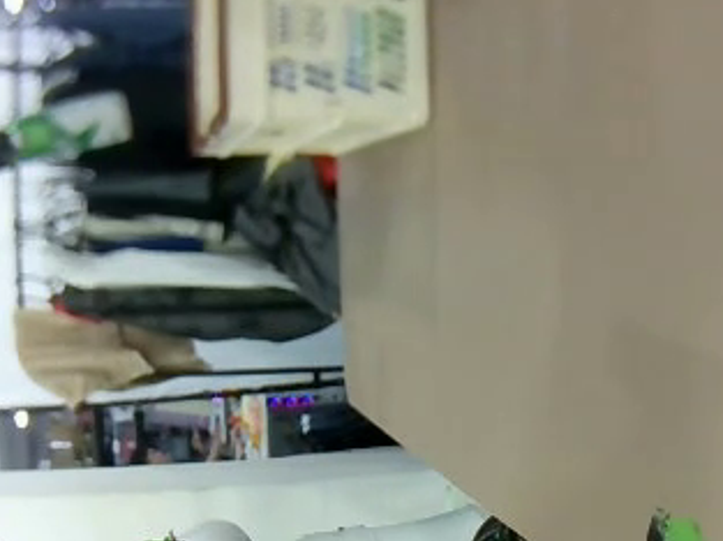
> How far away from the viewer does the basket @ (319, 15) sit, in m?
0.78 m
> Compare the depth of pixel (490, 419) and pixel (192, 320); which is closer to the camera?
Pixel (490, 419)
> What is the Euclidean distance between the basket @ (319, 15) and pixel (490, 419), in m?
0.41 m
> What's the camera's distance to pixel (40, 267), in m?
2.06 m
> Which has more distance from the camera: pixel (215, 361) or pixel (583, 324)?
Pixel (215, 361)
> Tell me the distance from the viewpoint to pixel (391, 509). Give it in m.
2.13 m
